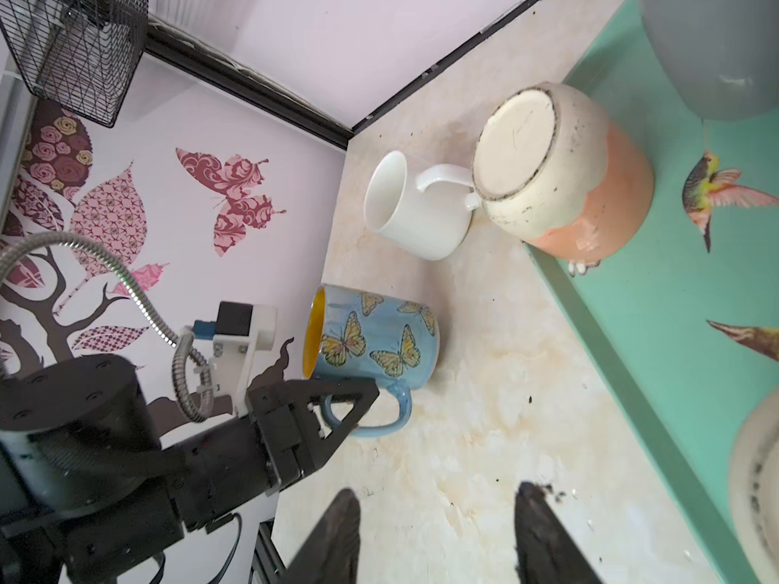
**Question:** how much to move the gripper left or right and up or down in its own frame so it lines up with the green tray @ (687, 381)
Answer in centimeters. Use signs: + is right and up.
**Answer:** [14.7, -5.1]

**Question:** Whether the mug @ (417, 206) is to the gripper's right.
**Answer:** No.

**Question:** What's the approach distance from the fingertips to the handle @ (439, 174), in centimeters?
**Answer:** 28.0

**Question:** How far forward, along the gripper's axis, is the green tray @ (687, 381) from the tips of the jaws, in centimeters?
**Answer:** 10.5

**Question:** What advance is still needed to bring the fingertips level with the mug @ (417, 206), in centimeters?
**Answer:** 28.6

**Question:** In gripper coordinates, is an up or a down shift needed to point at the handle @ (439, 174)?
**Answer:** up

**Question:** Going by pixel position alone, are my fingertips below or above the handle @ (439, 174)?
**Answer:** Below.

